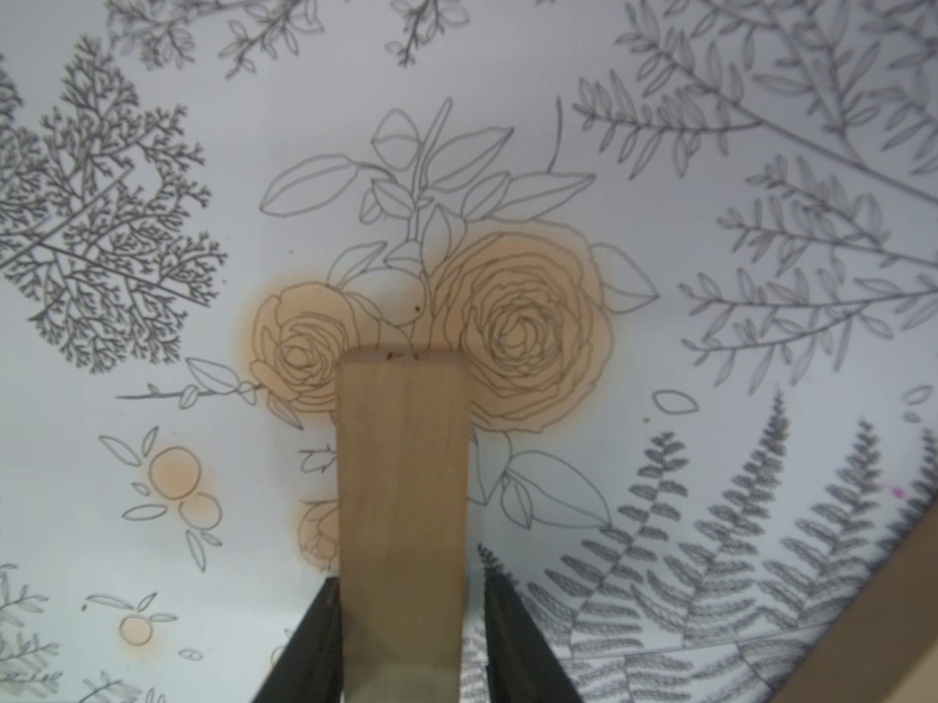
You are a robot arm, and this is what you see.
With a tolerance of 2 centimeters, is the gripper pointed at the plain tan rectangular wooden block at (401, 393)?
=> no
